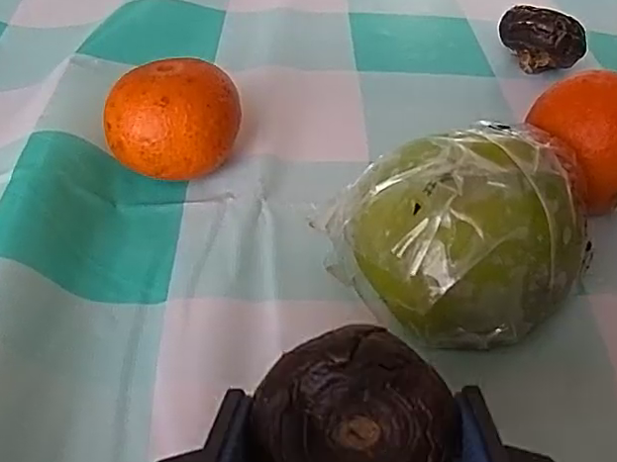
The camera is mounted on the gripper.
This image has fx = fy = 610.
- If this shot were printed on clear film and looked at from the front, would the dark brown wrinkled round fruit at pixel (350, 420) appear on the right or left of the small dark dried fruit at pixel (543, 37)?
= left
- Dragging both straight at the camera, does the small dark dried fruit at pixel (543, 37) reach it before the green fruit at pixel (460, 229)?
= no
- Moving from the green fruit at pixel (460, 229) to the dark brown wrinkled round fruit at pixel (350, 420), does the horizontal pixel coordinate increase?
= no
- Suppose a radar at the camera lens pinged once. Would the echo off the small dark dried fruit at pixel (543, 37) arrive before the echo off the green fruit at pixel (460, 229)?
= no
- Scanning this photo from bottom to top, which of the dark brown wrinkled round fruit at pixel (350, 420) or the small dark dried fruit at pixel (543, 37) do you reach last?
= the small dark dried fruit
